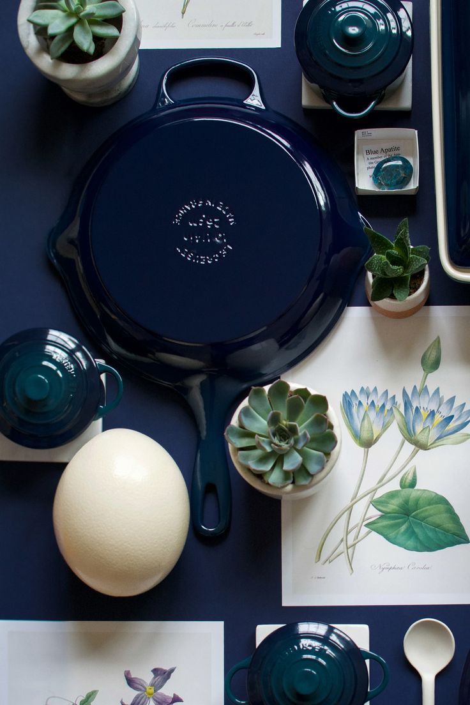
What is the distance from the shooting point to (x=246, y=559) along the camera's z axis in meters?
1.04

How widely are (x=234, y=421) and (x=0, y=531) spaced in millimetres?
340

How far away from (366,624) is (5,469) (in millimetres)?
494

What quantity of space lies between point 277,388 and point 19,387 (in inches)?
11.9

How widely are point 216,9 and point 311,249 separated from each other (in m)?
0.36

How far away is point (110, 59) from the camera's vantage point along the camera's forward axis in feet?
3.33

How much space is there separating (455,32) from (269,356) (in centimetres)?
45

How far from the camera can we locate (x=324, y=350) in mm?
1061

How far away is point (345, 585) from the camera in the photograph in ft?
3.37

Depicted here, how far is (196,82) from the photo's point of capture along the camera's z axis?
1.12 m

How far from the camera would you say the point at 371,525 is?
1.04 metres

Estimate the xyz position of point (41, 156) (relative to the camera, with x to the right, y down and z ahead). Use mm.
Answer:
(-260, -264, 1112)

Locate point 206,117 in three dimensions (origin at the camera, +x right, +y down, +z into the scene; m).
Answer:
(-0.04, -0.30, 1.07)

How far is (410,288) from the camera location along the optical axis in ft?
3.34

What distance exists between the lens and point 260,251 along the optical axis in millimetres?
1047

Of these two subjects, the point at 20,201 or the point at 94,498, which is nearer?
the point at 94,498

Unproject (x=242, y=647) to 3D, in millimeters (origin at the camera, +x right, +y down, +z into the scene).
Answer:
(9, 366, 1027)

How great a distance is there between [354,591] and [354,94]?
0.62 m

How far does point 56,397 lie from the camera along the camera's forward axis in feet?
3.19
